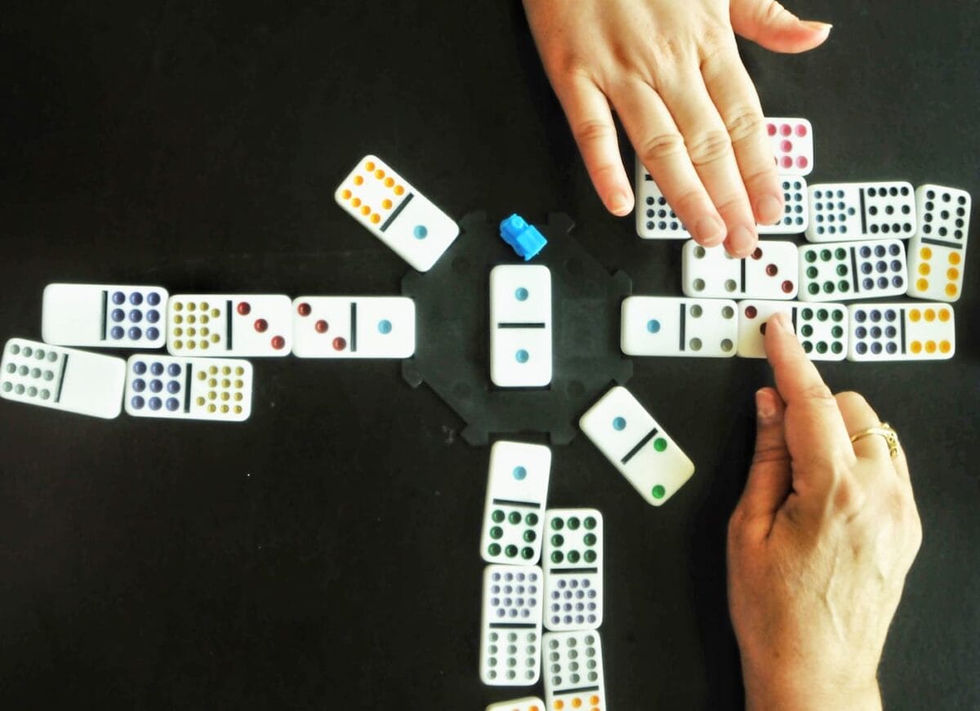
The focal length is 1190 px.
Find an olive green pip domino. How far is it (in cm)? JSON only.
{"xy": [637, 446], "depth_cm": 49.2}
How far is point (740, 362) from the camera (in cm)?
49.9
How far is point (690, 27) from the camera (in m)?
0.477
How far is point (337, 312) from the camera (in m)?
0.491
